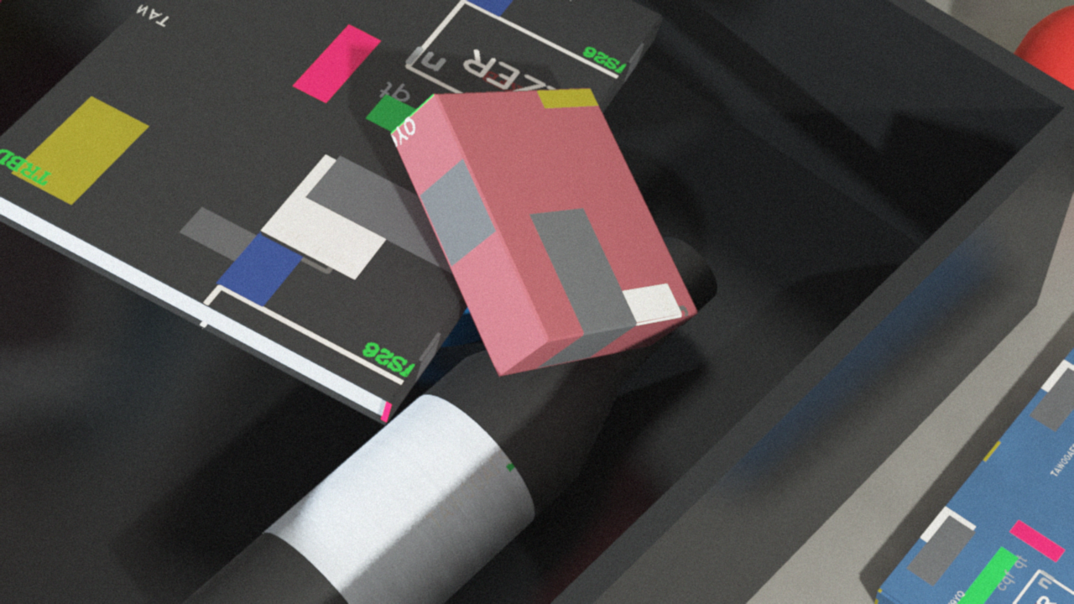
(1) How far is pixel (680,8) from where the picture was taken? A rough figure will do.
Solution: Measured from the camera, pixel (680,8) is 77 cm away.
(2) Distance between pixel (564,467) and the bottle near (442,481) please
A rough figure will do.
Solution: The estimated distance from the bottle near (442,481) to pixel (564,467) is 5 cm.
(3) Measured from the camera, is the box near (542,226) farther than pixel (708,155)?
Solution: No.
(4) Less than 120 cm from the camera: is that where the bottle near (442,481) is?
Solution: Yes.
